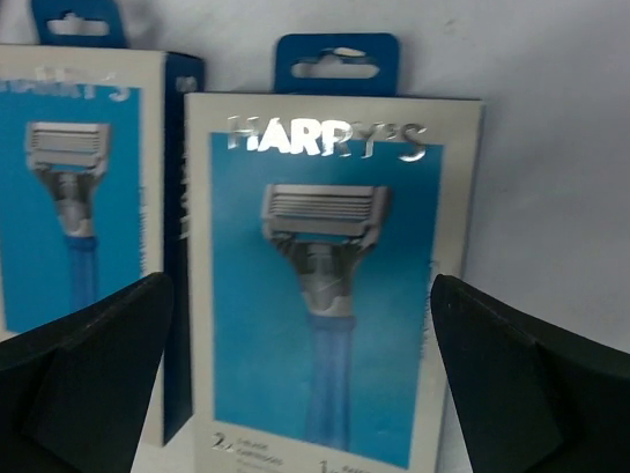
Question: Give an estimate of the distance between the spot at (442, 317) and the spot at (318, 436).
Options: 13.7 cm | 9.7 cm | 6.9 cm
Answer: 9.7 cm

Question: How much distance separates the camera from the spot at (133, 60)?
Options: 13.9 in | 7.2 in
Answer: 7.2 in

